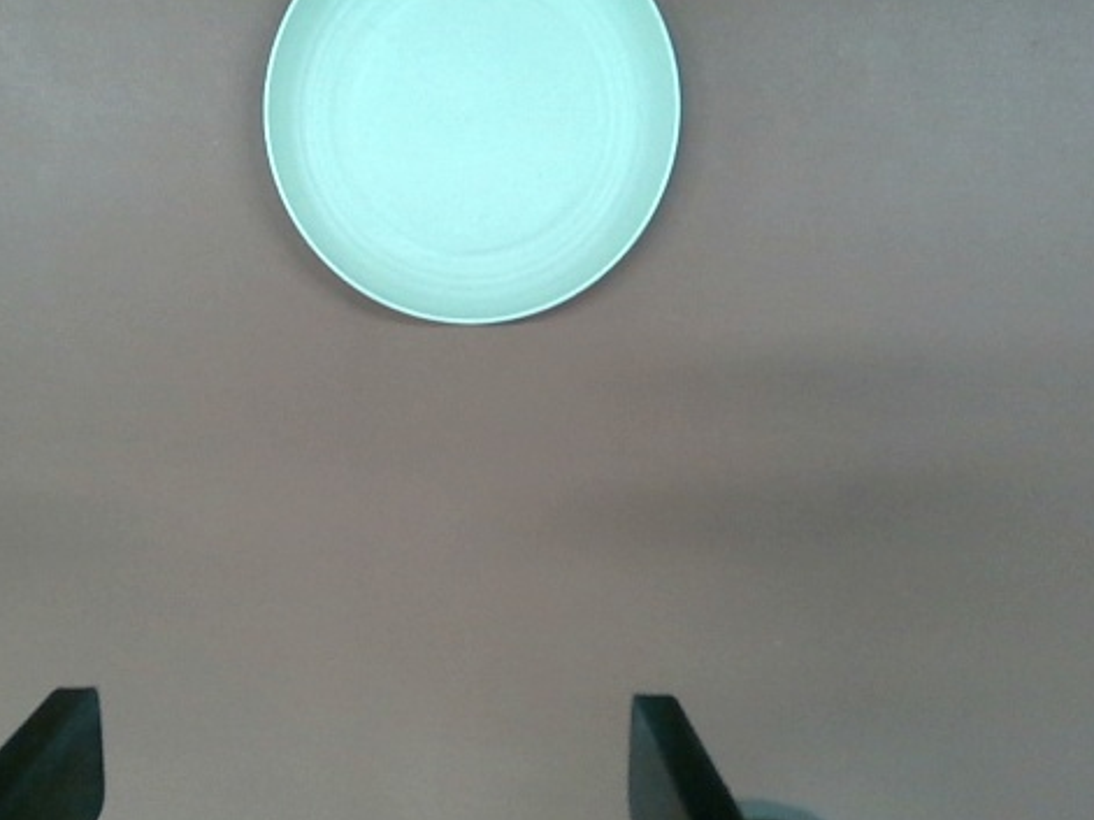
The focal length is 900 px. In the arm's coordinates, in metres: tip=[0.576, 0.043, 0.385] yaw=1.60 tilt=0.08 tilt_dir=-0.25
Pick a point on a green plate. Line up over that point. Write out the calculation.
Green plate: at (474, 105)
Where the gripper would land: (423, 361)
Offset right in the image ≈ 0.031 m
Offset up in the image ≈ 0.146 m
Image right, in the arm's axes = (cos(yaw), sin(yaw)) = (cos(1.60), sin(1.60)) = (-0.029, 1.000)
Image up, in the arm's axes = (-sin(yaw), cos(yaw)) = (-1.000, -0.029)
Move = offset right × image right + offset up × image up = 0.031 × (-0.029, 1.000) + 0.146 × (-1.000, -0.029) = (-0.147, 0.027) m
Goal = tip + move = (0.576, 0.043) + (-0.147, 0.027) = (0.429, 0.070) m
Distance to move = √((-0.147)² + 0.027²) = 0.149 m
Lined up before moving (within 0.02 m)? 0.149 ≥ 0.02, so no
